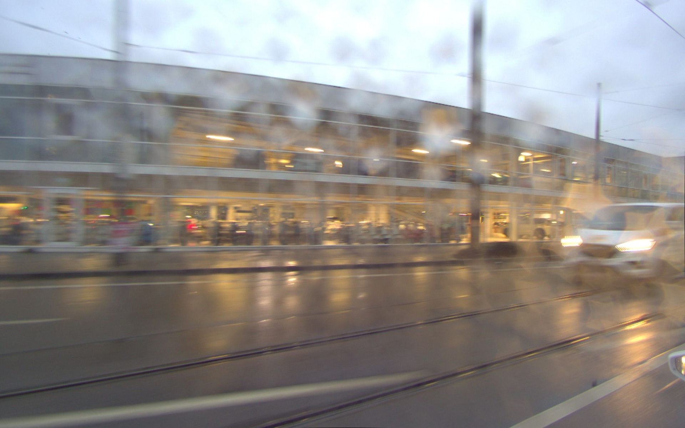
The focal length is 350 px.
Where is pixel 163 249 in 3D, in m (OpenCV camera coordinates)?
(-7.15, 1.24, 13.85)

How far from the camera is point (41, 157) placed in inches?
519

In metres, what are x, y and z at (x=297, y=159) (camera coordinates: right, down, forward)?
(-2.32, -2.66, 16.95)

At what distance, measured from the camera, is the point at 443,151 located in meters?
26.5

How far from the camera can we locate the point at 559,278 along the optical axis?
9.24m

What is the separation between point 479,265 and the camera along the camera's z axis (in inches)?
524

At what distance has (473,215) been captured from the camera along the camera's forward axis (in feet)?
44.7

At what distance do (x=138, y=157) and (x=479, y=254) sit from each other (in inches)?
536

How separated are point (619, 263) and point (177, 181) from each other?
51.0 feet

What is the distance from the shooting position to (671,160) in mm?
33654

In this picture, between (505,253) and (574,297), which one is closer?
(574,297)

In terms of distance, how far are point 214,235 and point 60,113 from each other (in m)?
10.8

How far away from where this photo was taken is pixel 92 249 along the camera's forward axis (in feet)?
44.1

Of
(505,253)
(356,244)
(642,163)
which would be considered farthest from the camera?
(642,163)

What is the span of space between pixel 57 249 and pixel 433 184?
16319 mm

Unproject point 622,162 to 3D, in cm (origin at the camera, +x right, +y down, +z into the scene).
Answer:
(2216, -418, 2808)

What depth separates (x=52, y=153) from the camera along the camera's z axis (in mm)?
13322

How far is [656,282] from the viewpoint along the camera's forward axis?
8259 mm

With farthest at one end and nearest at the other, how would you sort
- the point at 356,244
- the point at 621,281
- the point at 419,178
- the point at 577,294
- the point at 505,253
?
the point at 419,178, the point at 356,244, the point at 505,253, the point at 577,294, the point at 621,281

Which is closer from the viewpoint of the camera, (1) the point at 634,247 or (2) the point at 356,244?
(1) the point at 634,247

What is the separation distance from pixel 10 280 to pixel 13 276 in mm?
1324

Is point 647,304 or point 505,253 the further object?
point 505,253

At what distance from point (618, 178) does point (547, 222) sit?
10.7 metres
